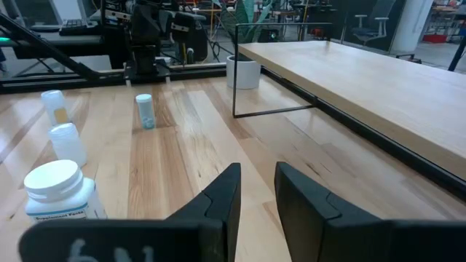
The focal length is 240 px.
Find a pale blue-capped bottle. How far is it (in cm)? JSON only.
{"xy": [144, 97], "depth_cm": 41.3}
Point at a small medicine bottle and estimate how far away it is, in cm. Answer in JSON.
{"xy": [62, 191], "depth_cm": 19.4}
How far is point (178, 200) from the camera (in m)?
0.287
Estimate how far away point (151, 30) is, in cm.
47.1
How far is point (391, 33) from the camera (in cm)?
322.5
